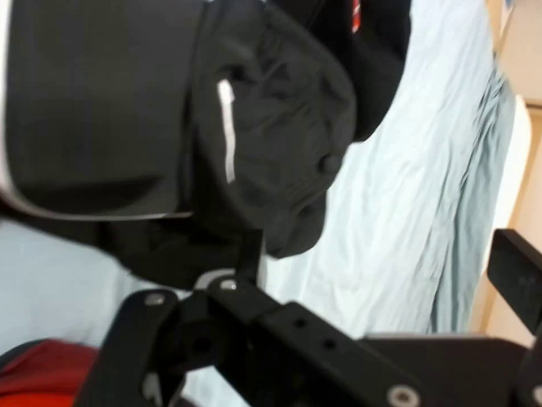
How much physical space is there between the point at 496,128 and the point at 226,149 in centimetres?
132.1

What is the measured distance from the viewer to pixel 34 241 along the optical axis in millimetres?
235

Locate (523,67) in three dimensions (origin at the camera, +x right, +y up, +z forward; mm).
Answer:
(1037, 560, 1635)

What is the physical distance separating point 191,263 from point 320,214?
0.113 metres

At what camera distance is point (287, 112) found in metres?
0.295

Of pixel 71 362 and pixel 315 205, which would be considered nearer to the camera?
pixel 71 362

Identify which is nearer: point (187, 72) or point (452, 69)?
point (187, 72)

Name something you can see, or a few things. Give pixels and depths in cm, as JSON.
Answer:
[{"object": "red cap", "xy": [40, 368], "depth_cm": 24.4}]

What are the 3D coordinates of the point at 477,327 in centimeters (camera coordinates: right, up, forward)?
(78.3, -46.9, 151.6)

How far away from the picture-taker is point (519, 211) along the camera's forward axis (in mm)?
1544

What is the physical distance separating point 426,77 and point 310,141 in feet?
1.741

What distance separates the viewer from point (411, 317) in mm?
1119

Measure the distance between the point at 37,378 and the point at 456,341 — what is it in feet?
0.751

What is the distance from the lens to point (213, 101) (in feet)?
0.808

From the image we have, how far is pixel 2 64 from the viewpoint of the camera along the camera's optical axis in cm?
17.5

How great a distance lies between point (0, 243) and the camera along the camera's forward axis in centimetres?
22.1

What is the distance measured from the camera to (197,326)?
0.113 m

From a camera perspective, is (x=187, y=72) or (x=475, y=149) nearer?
(x=187, y=72)
